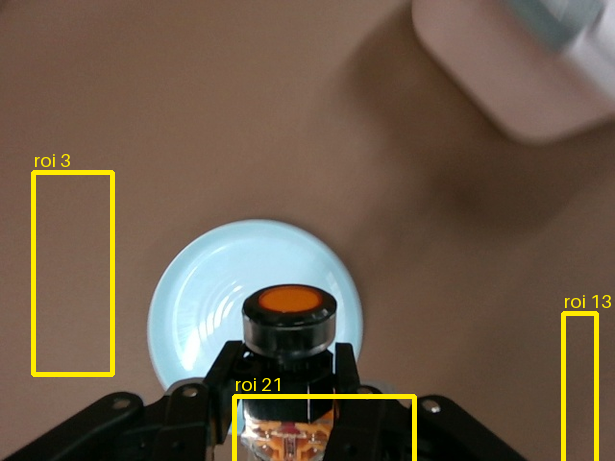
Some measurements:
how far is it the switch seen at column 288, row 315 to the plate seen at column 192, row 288 23.2 centimetres
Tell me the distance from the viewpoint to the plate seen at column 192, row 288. 33.6 centimetres
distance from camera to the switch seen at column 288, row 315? 12.7 centimetres
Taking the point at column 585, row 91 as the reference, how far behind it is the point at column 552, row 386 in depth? 11.5 centimetres
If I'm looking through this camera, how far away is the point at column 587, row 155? 36.2 centimetres
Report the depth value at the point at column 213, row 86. 35.7 centimetres
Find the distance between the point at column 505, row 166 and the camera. 35.9 centimetres
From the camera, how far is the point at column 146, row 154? 35.1 centimetres
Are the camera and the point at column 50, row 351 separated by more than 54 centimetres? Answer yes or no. no
